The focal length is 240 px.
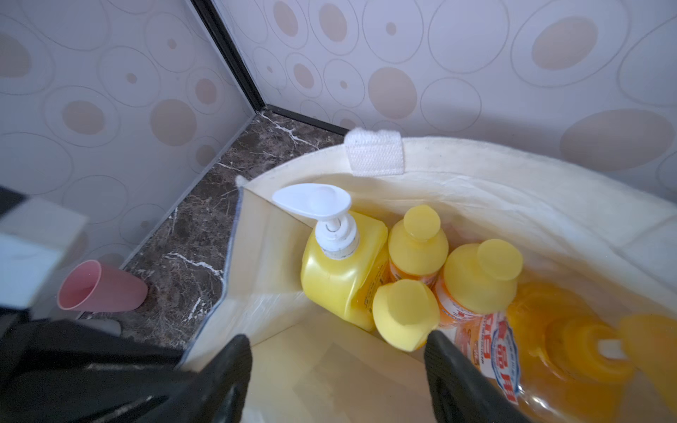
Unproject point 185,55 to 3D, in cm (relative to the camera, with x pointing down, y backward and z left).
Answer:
(-33.3, -54.7, 35.0)

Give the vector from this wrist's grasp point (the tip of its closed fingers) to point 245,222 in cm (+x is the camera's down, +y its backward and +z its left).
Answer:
(-4.3, -7.3, 6.6)

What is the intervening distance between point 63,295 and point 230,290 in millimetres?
471

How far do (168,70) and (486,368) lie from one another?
73.6 cm

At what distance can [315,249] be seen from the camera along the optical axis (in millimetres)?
213

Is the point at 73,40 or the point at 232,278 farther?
the point at 73,40

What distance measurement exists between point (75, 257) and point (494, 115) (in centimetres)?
86.6

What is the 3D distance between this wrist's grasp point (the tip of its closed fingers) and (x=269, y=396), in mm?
151

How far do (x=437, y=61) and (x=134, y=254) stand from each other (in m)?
0.75

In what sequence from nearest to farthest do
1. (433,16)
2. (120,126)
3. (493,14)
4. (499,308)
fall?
(499,308)
(493,14)
(433,16)
(120,126)

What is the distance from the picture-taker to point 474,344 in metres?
0.25

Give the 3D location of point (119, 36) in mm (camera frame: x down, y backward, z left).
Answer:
(-306, -446, 413)

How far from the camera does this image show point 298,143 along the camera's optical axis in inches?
23.44

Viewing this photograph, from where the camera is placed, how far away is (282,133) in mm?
626

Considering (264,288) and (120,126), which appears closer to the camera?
(264,288)

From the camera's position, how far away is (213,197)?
0.57 m

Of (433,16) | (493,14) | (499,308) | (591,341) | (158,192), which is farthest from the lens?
(158,192)

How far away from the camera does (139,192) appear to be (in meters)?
0.57

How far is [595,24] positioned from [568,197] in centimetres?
27.4

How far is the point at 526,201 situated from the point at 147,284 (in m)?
0.64

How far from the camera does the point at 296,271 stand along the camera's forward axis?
230 millimetres

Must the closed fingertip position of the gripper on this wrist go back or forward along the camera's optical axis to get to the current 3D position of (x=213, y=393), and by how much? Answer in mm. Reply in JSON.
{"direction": "back", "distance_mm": 28}

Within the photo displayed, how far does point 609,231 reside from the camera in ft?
0.40

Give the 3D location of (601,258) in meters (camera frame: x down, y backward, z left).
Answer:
(0.025, -0.129, -0.144)

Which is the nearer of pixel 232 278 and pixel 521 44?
pixel 232 278

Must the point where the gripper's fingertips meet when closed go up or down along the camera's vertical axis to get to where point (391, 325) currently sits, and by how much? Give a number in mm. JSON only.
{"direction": "down", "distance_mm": 25}

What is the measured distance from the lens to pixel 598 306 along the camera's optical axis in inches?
6.04
